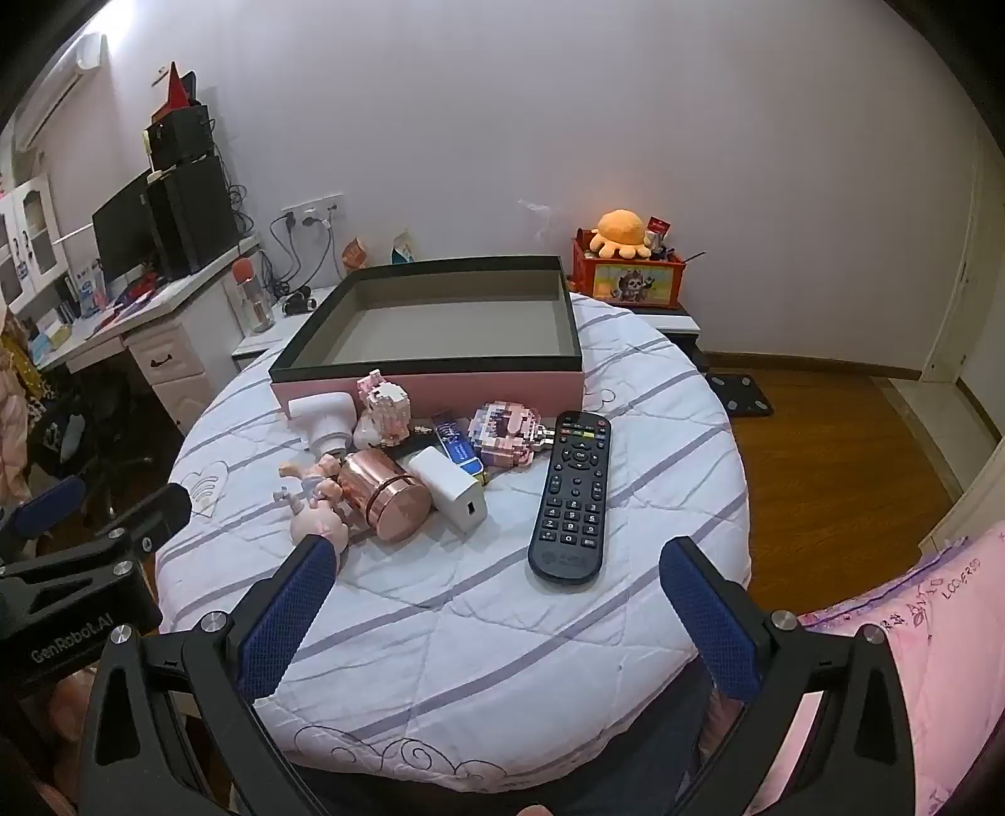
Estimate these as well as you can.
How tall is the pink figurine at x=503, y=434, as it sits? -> 23 millimeters
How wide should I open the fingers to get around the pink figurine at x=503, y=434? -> 55 millimeters
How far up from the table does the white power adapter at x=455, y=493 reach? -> 33 millimeters
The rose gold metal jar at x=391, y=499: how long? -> 69 millimeters
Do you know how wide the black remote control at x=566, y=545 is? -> 42 millimeters
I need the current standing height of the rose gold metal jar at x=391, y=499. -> 36 millimeters
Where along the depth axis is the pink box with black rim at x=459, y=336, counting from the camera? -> 421 millimeters
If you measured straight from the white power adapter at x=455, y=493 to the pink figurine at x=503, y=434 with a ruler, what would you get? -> 75 millimeters
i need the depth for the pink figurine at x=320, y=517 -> 224 millimeters
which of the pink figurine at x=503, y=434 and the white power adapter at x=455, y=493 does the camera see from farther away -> the pink figurine
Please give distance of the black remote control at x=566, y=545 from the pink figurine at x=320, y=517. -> 155 millimeters
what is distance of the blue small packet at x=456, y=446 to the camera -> 293 millimeters
